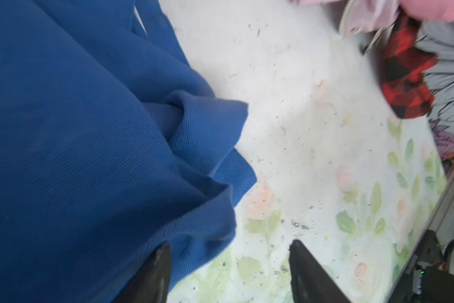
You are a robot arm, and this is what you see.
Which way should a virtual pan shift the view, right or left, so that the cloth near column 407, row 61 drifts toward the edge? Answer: left
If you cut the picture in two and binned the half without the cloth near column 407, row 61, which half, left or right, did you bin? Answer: left
